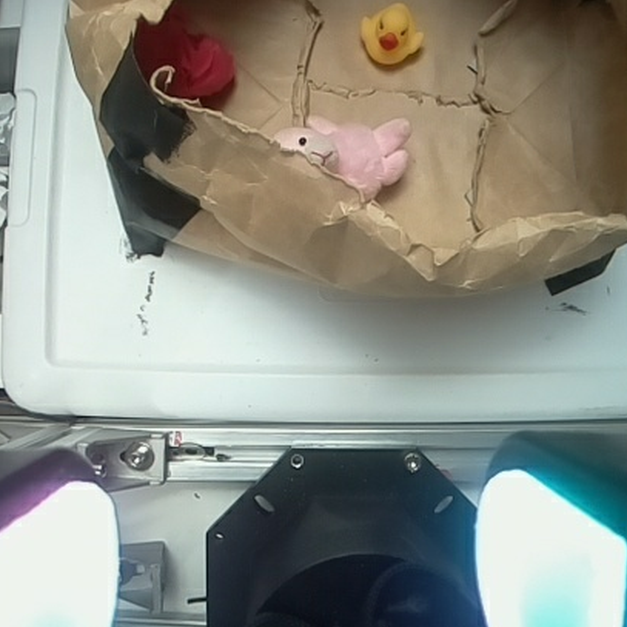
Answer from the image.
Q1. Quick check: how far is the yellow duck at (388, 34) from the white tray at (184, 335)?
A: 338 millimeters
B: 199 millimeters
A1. B

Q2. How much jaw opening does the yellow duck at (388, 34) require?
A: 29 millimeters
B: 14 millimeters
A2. A

